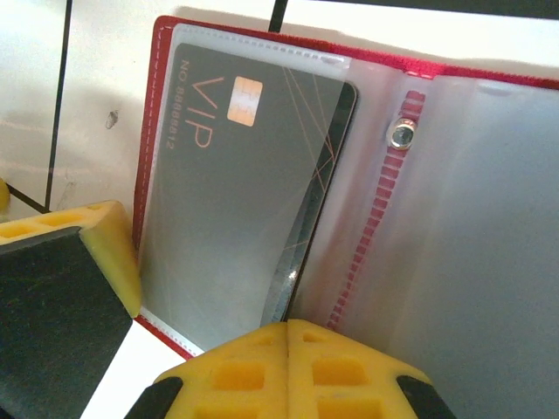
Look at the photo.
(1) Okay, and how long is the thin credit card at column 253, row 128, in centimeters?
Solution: 8.5 cm.
